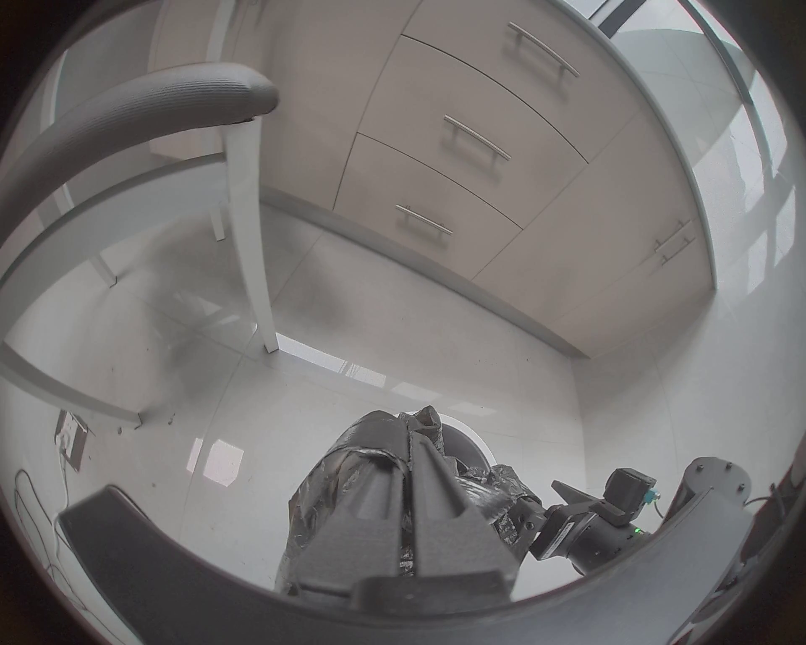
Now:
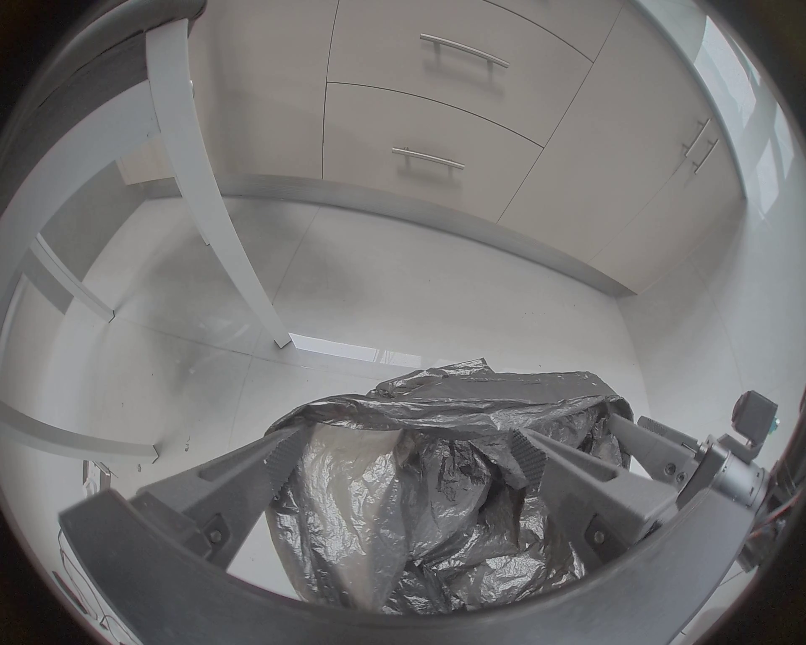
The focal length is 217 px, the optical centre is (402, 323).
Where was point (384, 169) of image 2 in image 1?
[387, 218]
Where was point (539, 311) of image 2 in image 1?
[493, 361]
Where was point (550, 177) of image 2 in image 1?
[524, 253]
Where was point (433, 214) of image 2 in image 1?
[420, 261]
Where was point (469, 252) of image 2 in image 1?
[443, 300]
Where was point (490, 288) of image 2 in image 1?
[453, 334]
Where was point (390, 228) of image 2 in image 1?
[381, 265]
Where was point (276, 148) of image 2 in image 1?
[300, 174]
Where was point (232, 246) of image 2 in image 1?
[260, 281]
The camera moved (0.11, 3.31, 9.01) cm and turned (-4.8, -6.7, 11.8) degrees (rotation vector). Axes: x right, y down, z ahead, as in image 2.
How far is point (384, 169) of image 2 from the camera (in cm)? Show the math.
In image 1: (387, 218)
Lens distortion: too large to triangulate
Estimated depth ≈ 42.2 cm
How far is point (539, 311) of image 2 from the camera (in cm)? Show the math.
In image 1: (493, 361)
Lens distortion: too large to triangulate
Estimated depth ≈ 56.3 cm
